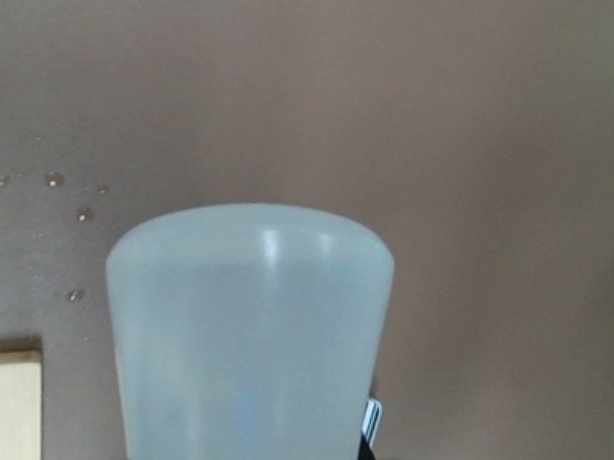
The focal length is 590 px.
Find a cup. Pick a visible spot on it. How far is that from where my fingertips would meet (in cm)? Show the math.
Where the fingertips would meet: at (261, 428), depth: about 16.4 cm
Cup: at (246, 306), depth: about 11.4 cm
Forward = object depth - fingertip depth = 11.4 - 16.4 = -5.0 cm
Right of the fingertips: about 0.1 cm
Down from the fingertips: about -4.2 cm
Straight-line distance = sqrt(forward^2 + right^2 + down^2) = sqrt((-5.0)^2 + 0.1^2 + (-4.2)^2) = 6.5 cm
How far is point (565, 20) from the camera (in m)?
0.468
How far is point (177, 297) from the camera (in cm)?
11.5
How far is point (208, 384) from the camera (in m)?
0.108
